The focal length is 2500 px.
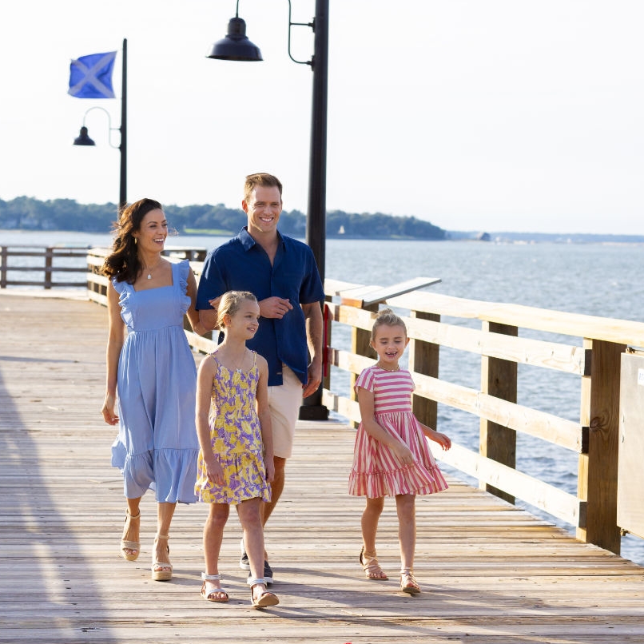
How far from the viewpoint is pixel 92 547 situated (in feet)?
36.0

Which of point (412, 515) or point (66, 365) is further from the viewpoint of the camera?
point (66, 365)

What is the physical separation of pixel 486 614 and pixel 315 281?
178cm

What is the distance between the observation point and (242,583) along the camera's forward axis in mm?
9884

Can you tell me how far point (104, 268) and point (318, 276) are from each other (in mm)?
897

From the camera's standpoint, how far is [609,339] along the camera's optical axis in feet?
34.5

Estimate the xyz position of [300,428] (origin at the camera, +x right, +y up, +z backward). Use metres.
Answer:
(-0.16, -0.80, -18.88)

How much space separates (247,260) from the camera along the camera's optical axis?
32.4ft

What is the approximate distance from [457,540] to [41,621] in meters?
3.35

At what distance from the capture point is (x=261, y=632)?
848 centimetres

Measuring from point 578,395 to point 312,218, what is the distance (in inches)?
1307

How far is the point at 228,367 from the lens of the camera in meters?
9.25

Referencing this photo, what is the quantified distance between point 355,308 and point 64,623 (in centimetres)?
917

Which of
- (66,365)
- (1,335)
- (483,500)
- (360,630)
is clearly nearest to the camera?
(360,630)

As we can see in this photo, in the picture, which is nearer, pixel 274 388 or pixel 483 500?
pixel 274 388

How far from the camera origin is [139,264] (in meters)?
10.2

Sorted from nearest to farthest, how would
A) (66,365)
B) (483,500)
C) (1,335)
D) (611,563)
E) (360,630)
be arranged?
(360,630)
(611,563)
(483,500)
(66,365)
(1,335)

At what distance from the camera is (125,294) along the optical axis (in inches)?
404

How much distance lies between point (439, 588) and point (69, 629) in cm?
188

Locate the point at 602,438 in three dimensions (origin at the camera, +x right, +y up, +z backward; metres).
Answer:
(1.26, -0.52, -11.22)

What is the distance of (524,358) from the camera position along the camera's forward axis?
12.3 meters

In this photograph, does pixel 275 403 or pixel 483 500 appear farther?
pixel 483 500

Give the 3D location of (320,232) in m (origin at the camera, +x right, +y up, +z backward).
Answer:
(-0.02, 0.69, -19.31)
